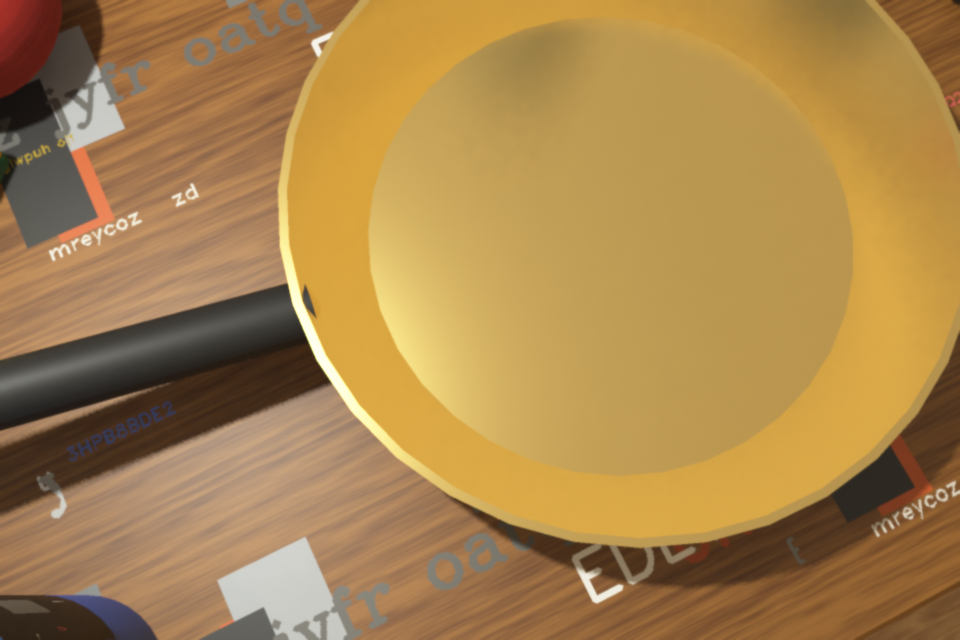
Measured from the camera, the pan near (x=597, y=257) is 38.6 centimetres away.
The depth of the spot at pixel (x=841, y=309) is 38.2 centimetres.
The spot at pixel (x=921, y=471) appears at a camera distance of 37.0 centimetres.
Seen from the camera, the spot at pixel (x=269, y=482) lies at a depth of 36.7 centimetres.
The scene depth at the spot at pixel (x=482, y=418) is 37.0 centimetres.
Measured from the camera, the spot at pixel (x=644, y=235) is 38.9 centimetres away.
The camera sees the spot at pixel (x=312, y=47) at a depth of 41.3 centimetres.
